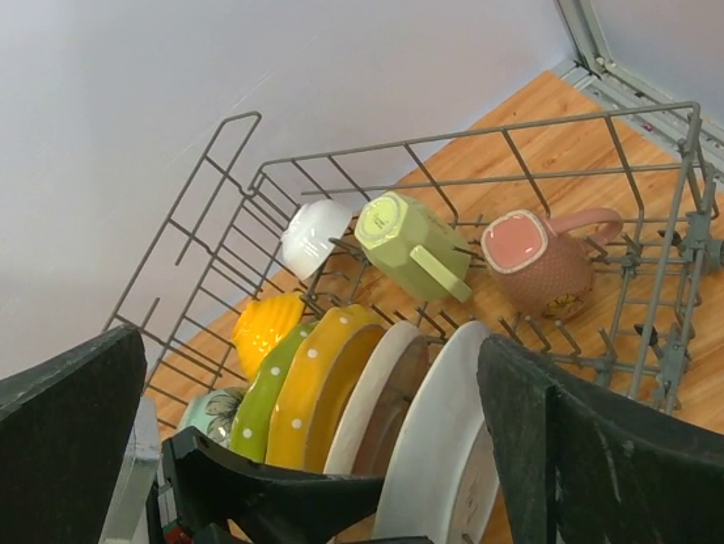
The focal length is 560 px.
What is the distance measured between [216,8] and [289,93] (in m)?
0.133

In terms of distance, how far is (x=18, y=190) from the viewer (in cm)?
69.1

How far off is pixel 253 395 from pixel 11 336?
0.596m

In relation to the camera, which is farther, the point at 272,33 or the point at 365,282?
the point at 365,282

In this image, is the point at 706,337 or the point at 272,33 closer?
the point at 706,337

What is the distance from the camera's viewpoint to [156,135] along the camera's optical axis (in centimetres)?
69.8

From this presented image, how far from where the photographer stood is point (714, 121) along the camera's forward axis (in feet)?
2.060

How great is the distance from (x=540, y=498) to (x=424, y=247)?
0.442m

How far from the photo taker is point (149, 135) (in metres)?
0.696

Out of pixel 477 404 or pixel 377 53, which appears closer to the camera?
pixel 477 404

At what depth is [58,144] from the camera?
672 mm

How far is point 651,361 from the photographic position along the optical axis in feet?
1.557

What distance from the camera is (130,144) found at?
69.6 centimetres

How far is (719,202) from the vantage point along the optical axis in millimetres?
535

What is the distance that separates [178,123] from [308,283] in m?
0.280

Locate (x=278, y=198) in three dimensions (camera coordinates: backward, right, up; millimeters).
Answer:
(-801, -121, 105)

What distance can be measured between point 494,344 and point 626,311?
42.6cm

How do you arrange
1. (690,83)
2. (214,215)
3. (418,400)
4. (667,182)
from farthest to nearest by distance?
(214,215), (690,83), (667,182), (418,400)

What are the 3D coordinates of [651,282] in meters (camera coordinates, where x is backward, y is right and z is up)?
(-0.507, 0.254, -0.009)

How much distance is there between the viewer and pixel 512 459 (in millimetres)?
121

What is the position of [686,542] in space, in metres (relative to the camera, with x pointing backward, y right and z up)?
(-0.063, 0.035, -0.029)

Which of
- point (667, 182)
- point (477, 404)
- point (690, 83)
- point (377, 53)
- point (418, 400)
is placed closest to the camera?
point (418, 400)

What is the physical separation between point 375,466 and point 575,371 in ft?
0.767
